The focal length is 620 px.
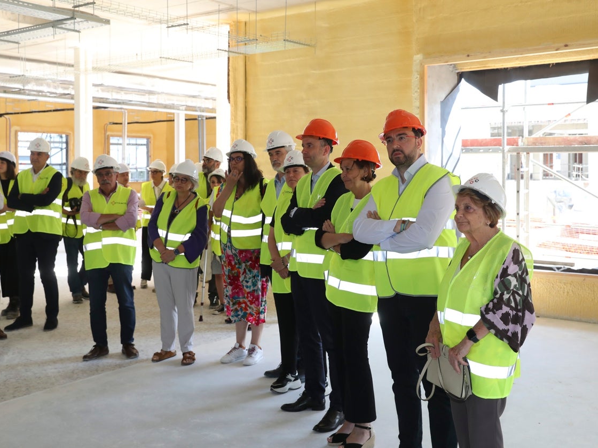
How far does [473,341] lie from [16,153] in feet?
63.1

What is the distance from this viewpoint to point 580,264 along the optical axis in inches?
352

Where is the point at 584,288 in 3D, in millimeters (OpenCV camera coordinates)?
(3073, 697, 6593)

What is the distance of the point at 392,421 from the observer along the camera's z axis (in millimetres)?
3863

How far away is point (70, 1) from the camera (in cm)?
658

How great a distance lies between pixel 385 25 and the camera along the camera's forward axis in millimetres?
7176

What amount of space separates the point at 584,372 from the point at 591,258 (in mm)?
5830

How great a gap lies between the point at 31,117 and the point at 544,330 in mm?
17423

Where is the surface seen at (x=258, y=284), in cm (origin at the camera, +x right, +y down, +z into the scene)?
(-33, 48, 493)

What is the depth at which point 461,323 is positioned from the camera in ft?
7.93

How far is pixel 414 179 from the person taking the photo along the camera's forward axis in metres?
3.05

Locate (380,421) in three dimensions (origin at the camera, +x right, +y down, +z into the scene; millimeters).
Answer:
(513, 1243, 3875)

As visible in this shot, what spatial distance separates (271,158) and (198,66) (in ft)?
29.8

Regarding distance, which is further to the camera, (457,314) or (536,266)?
(536,266)

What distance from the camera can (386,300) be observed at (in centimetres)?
307

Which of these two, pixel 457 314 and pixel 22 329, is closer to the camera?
pixel 457 314

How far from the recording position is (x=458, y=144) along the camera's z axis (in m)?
7.62

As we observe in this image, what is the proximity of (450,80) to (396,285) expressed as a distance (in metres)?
4.86

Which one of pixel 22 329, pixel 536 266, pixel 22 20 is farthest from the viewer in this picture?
pixel 22 20

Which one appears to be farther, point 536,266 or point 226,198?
point 536,266

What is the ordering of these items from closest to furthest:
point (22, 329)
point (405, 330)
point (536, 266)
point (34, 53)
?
point (405, 330) < point (22, 329) < point (536, 266) < point (34, 53)

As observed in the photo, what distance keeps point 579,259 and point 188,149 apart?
16.3 metres

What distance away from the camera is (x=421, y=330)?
2.95 meters
